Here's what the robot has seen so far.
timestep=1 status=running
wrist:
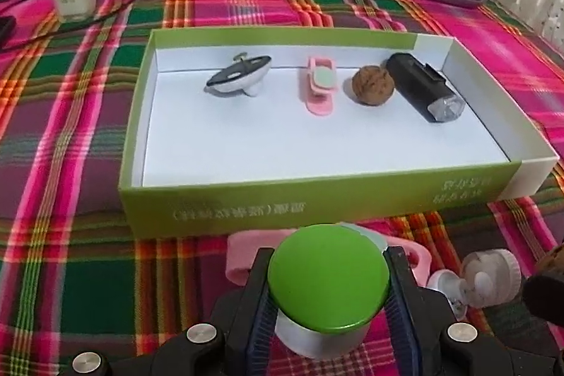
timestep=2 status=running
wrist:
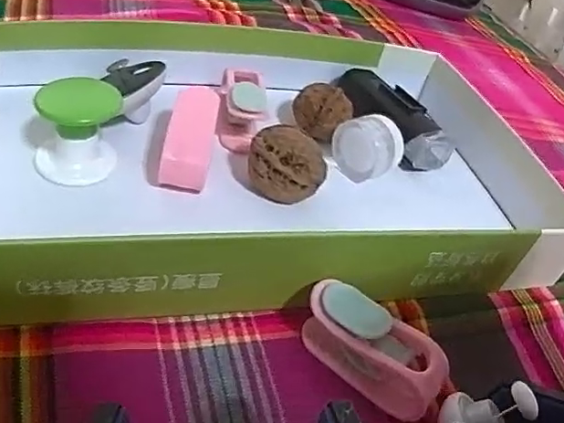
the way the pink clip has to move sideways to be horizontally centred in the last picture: left.
